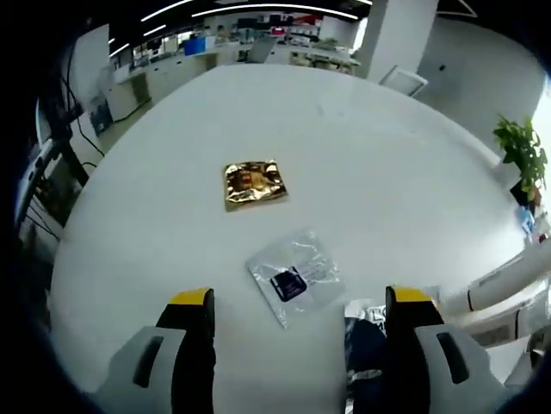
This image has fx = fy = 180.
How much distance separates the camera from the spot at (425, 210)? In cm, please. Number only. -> 20.0
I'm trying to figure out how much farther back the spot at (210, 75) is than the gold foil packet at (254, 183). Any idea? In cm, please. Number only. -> 29.8
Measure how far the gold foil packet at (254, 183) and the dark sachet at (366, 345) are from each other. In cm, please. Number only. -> 18.6
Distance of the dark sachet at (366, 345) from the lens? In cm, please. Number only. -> 10.6
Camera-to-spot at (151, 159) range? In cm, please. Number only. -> 20.1
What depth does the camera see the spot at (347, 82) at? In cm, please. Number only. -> 54.8
